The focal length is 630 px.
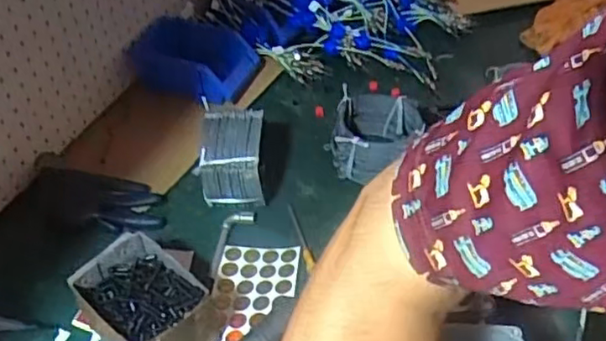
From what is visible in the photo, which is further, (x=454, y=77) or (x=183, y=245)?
(x=454, y=77)

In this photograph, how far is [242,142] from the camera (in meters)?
0.806

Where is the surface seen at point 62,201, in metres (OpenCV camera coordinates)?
(-0.308, 0.039, 0.811)

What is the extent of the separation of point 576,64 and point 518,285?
0.349 ft

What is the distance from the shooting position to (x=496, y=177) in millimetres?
287

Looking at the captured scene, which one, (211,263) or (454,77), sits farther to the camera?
(454,77)

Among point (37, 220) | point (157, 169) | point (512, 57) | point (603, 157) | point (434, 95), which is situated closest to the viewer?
point (603, 157)

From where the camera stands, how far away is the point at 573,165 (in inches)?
9.79

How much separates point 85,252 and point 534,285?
666 millimetres

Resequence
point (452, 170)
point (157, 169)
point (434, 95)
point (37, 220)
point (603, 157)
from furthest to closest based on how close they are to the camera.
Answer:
point (434, 95), point (157, 169), point (37, 220), point (452, 170), point (603, 157)

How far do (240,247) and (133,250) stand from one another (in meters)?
0.152

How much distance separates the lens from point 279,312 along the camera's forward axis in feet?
2.353

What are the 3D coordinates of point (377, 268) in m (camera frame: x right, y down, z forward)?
(0.039, 0.051, 0.332)

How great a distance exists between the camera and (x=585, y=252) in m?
0.267

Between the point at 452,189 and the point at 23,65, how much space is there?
26.62 inches

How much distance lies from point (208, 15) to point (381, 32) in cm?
30.9

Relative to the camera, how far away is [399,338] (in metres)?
0.339

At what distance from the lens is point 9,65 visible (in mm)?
784

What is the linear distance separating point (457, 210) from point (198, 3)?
0.826m

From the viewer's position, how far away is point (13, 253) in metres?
0.796

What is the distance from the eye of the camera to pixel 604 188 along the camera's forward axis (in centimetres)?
24.4

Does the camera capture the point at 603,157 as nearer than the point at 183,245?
Yes

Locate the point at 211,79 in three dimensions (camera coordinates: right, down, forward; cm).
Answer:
(-14.1, -13.9, 96.8)
